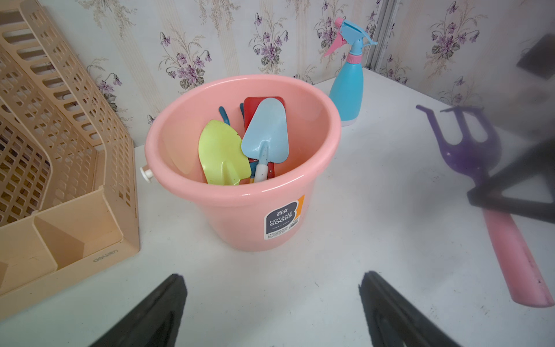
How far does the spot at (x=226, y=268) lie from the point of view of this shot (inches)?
approximately 11.6 in
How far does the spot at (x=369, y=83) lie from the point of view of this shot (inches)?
approximately 25.3 in
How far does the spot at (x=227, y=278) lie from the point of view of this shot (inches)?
approximately 11.3 in
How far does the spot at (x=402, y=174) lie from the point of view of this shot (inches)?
approximately 15.4 in
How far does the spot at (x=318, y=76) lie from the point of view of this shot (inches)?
approximately 27.6 in
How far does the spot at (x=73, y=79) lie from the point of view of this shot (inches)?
approximately 13.1 in
